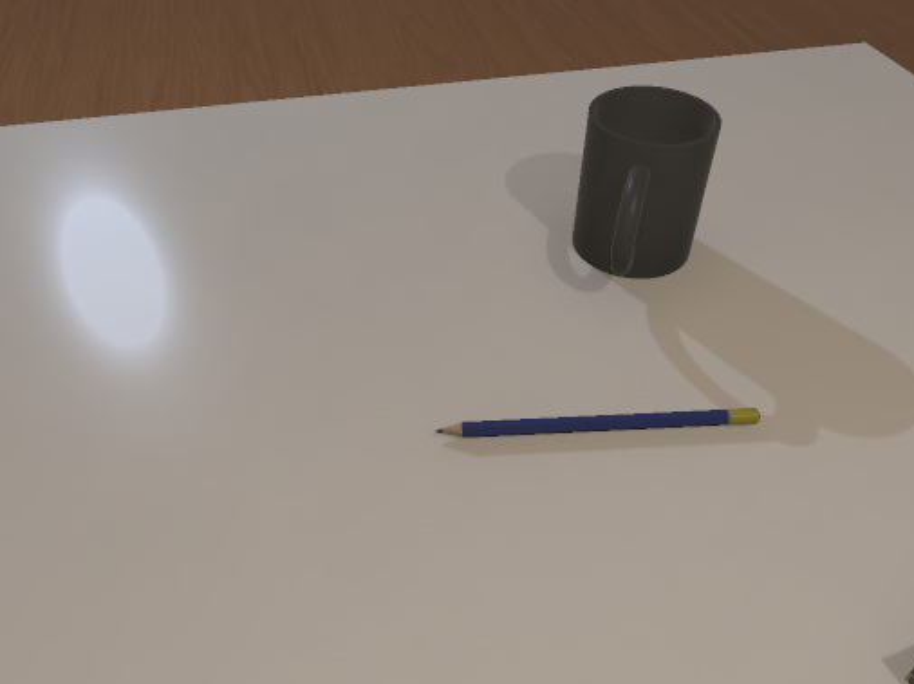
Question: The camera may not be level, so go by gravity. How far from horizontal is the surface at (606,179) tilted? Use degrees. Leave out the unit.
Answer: 90

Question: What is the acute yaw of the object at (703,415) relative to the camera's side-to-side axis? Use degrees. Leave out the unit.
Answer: 4

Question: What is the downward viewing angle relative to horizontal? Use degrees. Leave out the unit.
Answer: 42

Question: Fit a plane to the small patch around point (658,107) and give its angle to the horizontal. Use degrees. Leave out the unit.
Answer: 90

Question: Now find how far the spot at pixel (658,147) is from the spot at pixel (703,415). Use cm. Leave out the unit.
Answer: 12.7

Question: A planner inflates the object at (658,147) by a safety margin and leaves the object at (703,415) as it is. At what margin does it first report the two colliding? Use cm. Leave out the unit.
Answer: 7.5

